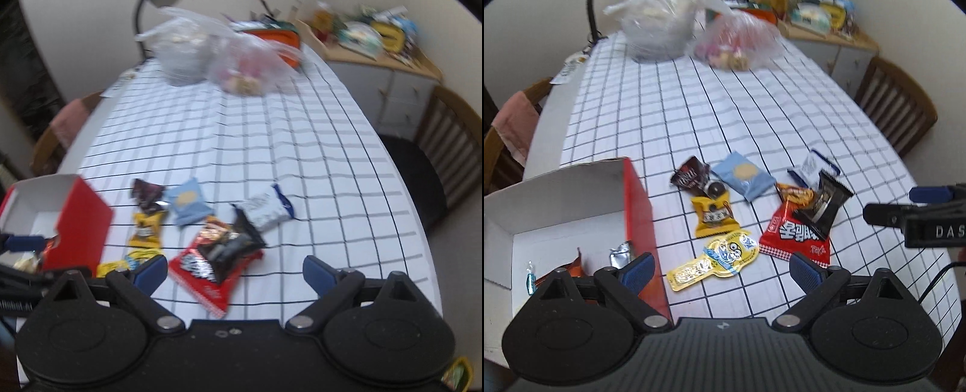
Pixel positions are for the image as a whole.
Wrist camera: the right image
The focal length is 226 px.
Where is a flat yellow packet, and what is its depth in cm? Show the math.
Location: (714, 264)
Opposite edges: (677, 291), (751, 236)
Apparent span = sqrt((751 - 677)^2 + (291 - 236)^2) = 92 px
Actual span: about 11.4 cm
Distance from the camera = focal length * actual span / apparent span = 226 * 11.4 / 92 = 28.0 cm
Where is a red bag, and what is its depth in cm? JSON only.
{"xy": [794, 238], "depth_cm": 27.0}
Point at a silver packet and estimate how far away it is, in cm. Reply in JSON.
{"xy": [621, 255], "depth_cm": 24.9}
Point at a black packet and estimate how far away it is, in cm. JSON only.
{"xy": [822, 202], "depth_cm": 25.7}
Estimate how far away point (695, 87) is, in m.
0.45
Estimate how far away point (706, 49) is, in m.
0.47
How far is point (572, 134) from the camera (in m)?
0.37
